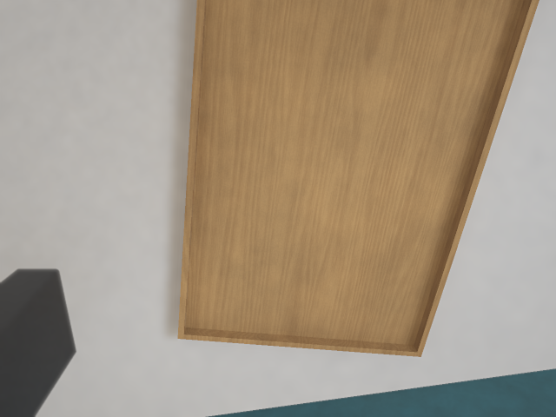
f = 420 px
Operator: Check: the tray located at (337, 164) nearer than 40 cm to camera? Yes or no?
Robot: yes
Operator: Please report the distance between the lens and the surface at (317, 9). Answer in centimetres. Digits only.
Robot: 23.2
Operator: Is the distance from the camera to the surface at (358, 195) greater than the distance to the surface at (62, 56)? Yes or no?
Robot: yes
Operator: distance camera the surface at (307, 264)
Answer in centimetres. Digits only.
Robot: 29.4
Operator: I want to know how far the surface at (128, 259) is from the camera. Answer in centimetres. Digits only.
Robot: 28.9
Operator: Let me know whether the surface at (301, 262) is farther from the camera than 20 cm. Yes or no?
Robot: yes
